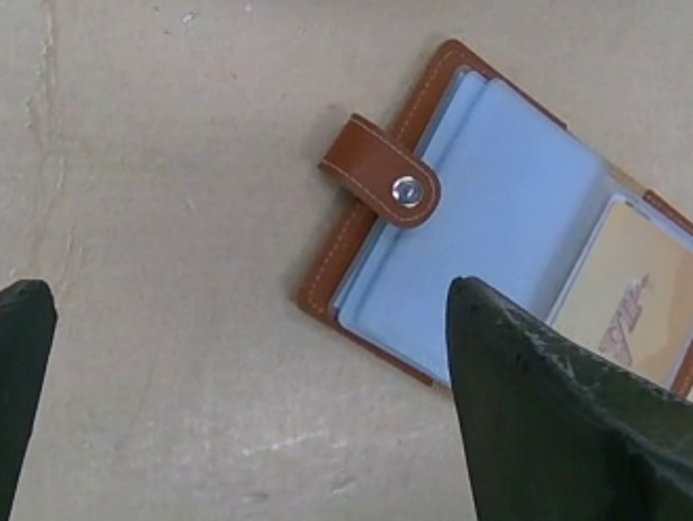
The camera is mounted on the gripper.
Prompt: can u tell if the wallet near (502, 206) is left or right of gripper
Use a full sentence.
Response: To grasp the wallet near (502, 206), the jaws have to slide right.

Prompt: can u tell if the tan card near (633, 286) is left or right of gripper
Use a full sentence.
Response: To grasp the tan card near (633, 286), the jaws have to slide right.

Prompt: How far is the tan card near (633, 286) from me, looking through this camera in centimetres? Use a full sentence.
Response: The tan card near (633, 286) appears at a camera distance of 29.6 cm.

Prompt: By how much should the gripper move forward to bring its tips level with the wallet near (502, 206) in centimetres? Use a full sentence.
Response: In the pointing direction, the distance still to close between the jaws and the wallet near (502, 206) is 9.2 cm.

